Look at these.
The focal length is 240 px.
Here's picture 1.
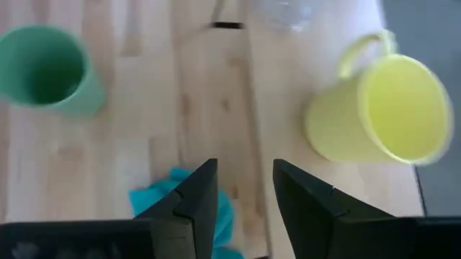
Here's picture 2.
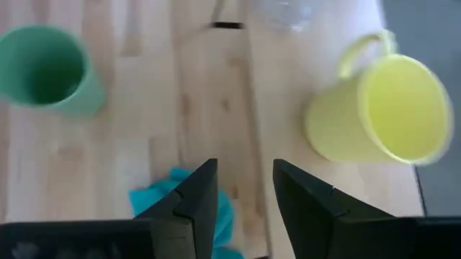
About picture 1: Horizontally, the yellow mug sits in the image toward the right.
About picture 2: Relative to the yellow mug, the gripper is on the left.
